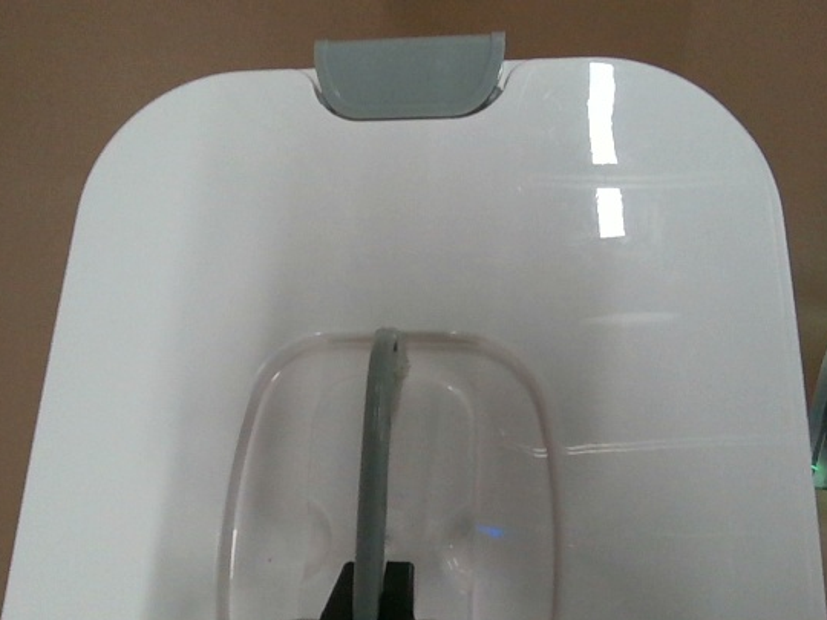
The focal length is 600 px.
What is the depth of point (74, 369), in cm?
20.0
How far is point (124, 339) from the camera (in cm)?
20.5
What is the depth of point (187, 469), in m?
0.206
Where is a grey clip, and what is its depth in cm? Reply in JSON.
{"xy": [397, 77], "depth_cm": 21.5}
